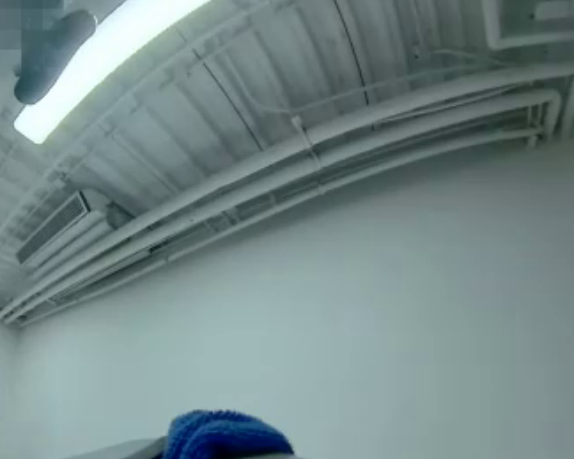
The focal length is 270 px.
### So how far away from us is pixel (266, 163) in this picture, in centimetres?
149.5 centimetres.

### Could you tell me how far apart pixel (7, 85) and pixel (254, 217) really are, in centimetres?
158.4 centimetres.

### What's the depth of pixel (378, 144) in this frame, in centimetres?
152.9 centimetres.

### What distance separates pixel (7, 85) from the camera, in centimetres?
87.0 centimetres.

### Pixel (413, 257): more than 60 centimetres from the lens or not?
Yes.

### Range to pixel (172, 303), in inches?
69.7 inches.

